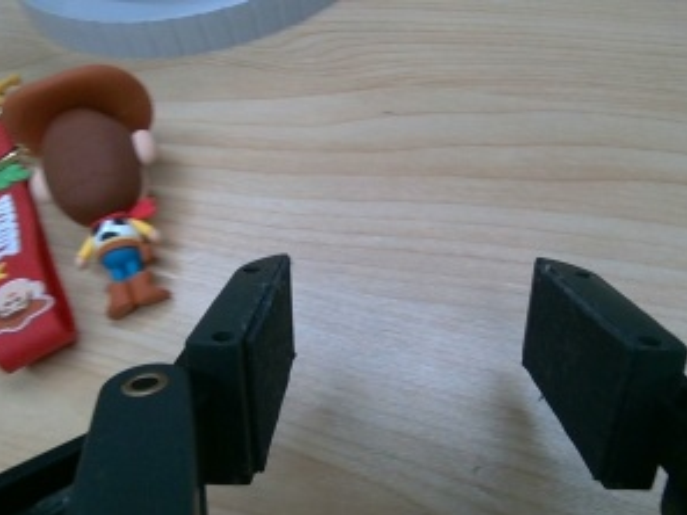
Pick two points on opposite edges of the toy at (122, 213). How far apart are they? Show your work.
Physical size ~ 6.8 cm
Endpoints: (60, 75), (161, 299)
Apparent size = sqrt((161 - 60)**2 + (299 - 75)**2) = 246 px
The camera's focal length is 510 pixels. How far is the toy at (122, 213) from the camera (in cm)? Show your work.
Depth = focal length * physical size / apparent size = 510 * 6.8 / 246 = 14.1 cm
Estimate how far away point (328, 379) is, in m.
0.121
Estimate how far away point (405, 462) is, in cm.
11.0
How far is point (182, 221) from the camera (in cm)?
15.1
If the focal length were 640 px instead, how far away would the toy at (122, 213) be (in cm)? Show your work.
Depth = focal length * physical size / apparent size = 640 * 6.8 / 246 = 17.7 cm
